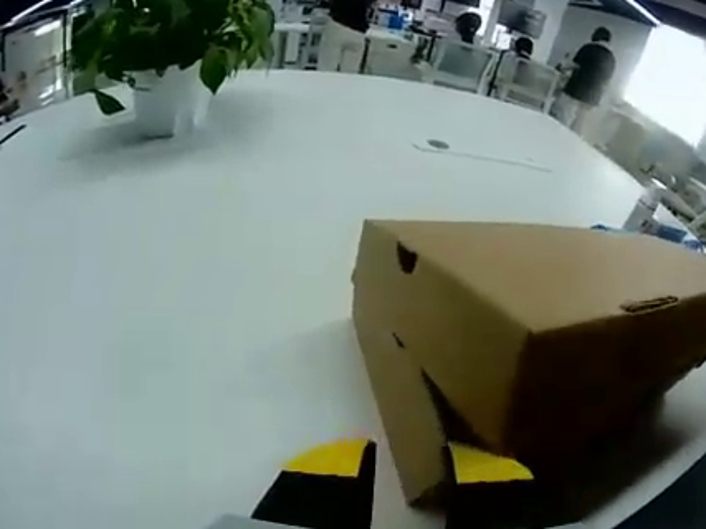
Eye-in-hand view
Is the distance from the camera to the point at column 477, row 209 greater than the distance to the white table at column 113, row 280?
Yep.

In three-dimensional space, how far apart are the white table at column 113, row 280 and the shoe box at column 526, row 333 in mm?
332 mm.

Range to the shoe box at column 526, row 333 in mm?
75 mm.

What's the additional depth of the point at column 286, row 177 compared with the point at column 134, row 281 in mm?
155 mm.

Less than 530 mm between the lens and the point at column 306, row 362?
Yep.

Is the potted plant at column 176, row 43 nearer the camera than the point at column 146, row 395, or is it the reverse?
The point at column 146, row 395.

